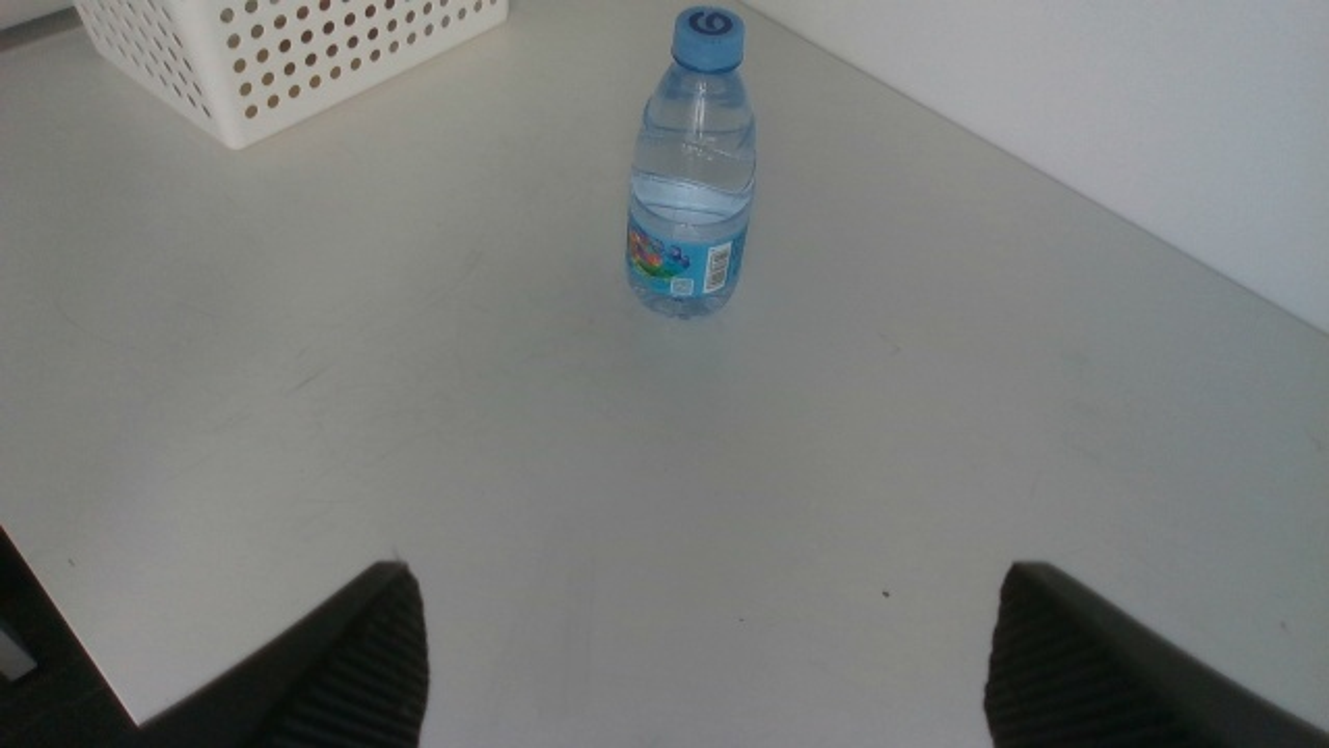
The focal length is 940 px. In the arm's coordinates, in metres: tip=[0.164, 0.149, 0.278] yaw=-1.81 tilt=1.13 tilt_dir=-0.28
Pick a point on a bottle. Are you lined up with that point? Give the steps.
Bottle: at (692, 177)
Where the gripper would land if lowered vertically: below the picture
Gap right in the picture: about 0.018 m
Gap up in the picture: about 0.319 m
Picture right, in the arm's axes = (cos(yaw), sin(yaw)) = (cos(-1.81), sin(-1.81)) = (-0.237, -0.972)
Picture up, in the arm's axes = (-sin(yaw), cos(yaw)) = (0.972, -0.237)
Move = gap right * picture right + gap up * picture up = 0.018 * (-0.237, -0.972) + 0.319 * (0.972, -0.237) = (0.306, -0.093) m
Goal = tip + move = (0.164, 0.149) + (0.306, -0.093) = (0.470, 0.056) m
Distance to move = sqrt(0.306^2 + (-0.093)^2) = 0.320 m
Lined up (within 0.02 m)? 0.320 >= 0.02, so no
